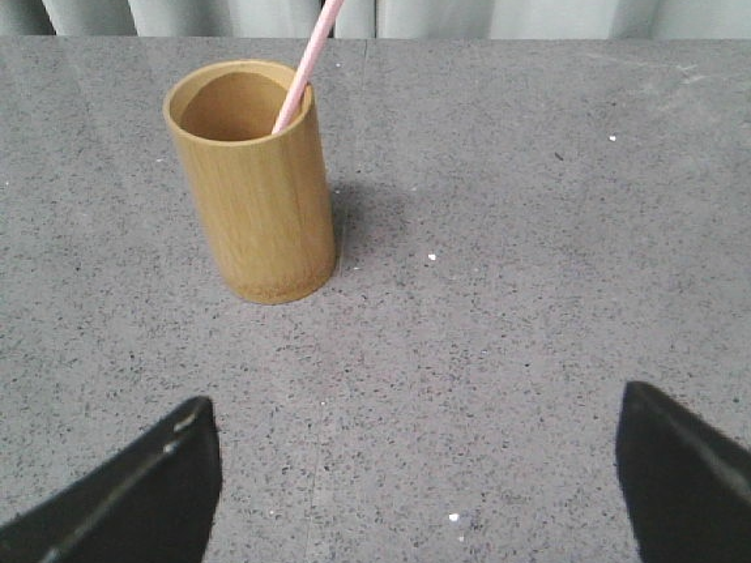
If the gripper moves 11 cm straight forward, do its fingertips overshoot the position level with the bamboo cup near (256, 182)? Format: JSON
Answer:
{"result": false}
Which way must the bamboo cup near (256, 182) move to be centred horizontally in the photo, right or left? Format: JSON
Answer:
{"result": "right"}
